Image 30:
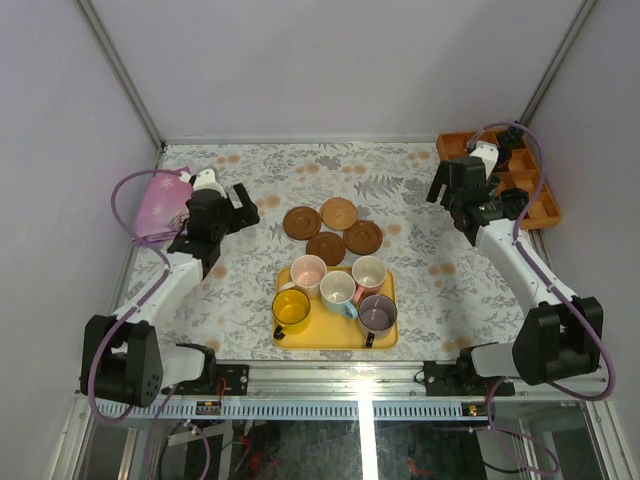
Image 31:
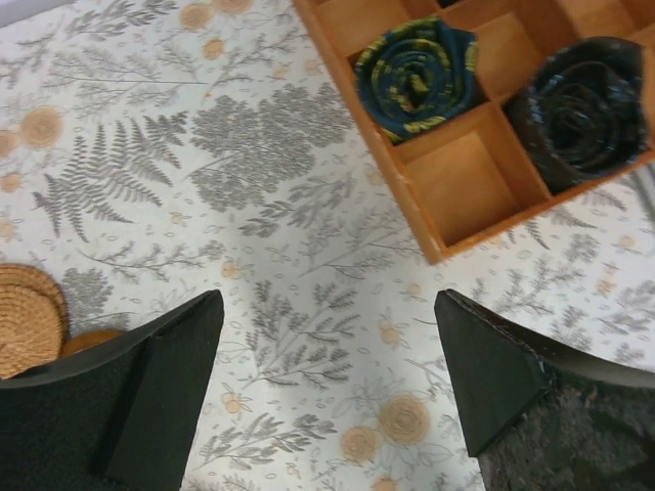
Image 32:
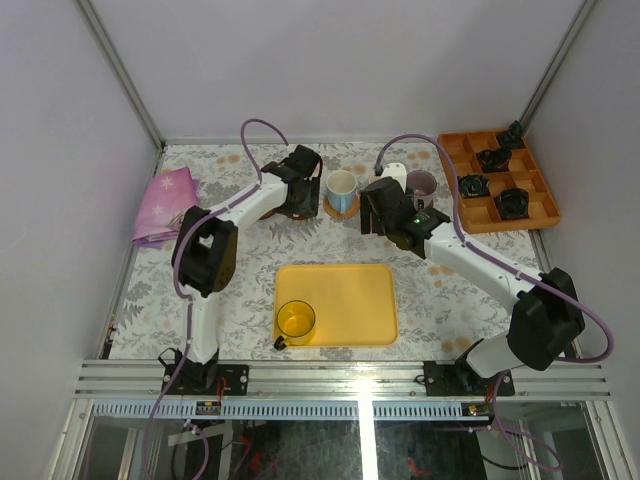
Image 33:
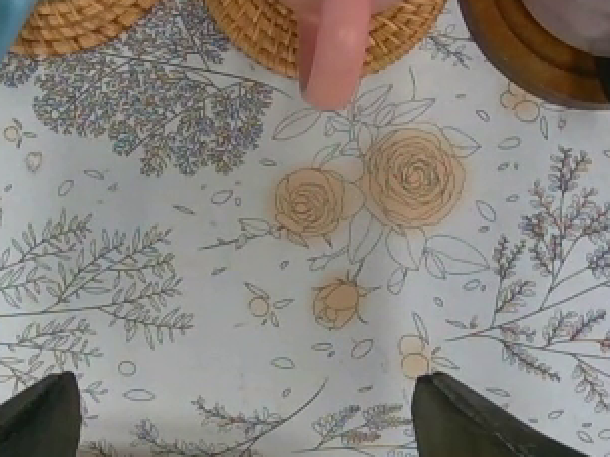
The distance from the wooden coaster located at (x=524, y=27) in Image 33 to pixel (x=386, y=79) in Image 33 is 0.054 meters.
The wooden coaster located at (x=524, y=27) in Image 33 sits 0.305 meters from the camera.
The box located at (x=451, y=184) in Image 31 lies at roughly 0.332 meters from the camera.
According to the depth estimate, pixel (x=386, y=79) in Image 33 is 0.310 meters from the camera.
